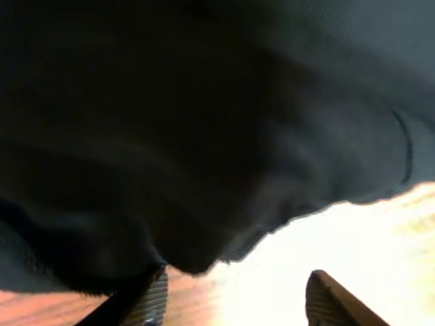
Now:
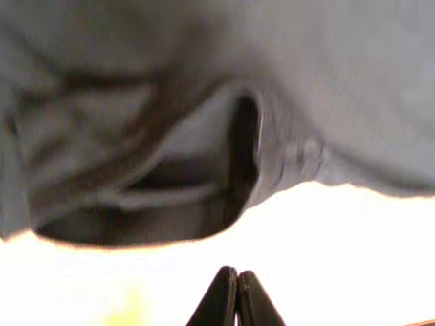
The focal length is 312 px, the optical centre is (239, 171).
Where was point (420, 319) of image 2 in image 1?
out of view
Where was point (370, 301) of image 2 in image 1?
out of view
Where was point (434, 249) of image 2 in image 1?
out of view
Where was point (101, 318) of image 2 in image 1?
out of view
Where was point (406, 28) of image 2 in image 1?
out of view
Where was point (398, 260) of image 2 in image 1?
out of view
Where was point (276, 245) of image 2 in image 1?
[333, 271]
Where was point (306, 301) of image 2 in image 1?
out of view
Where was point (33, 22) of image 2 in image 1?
out of view
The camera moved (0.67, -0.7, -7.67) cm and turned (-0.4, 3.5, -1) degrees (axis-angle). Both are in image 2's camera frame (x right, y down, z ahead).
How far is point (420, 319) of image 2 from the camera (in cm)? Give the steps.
Match in image 1: out of view, so can't triangulate
Depth ≈ 29.7 cm
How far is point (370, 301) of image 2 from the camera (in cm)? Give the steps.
Match in image 1: out of view, so can't triangulate
Depth ≈ 27.1 cm
